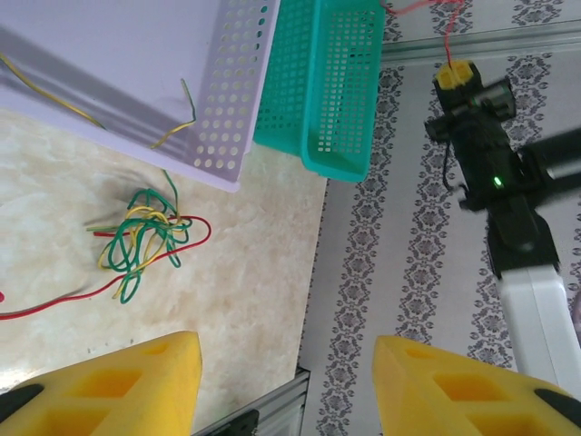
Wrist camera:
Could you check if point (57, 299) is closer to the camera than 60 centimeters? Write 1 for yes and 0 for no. 1
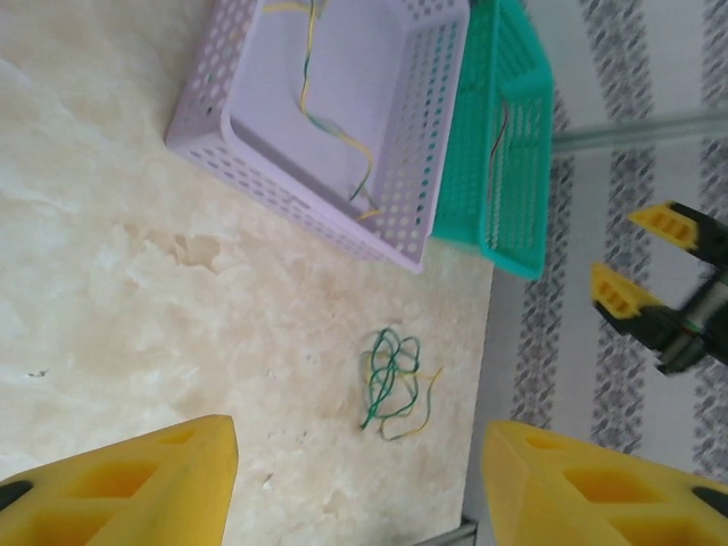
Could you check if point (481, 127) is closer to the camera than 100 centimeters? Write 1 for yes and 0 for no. 1
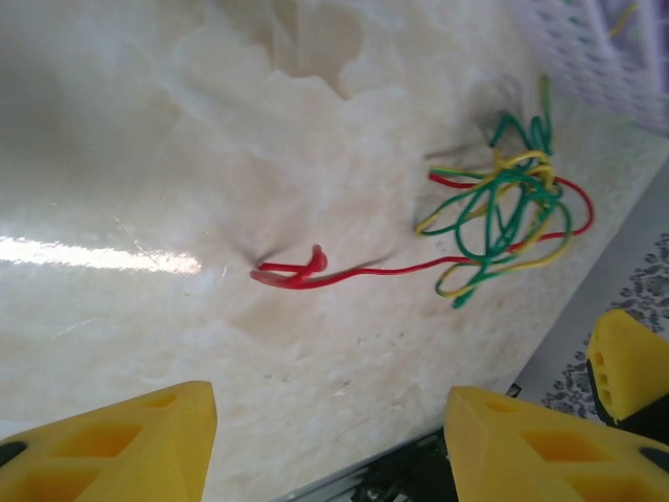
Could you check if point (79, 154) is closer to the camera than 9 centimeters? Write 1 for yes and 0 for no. 0
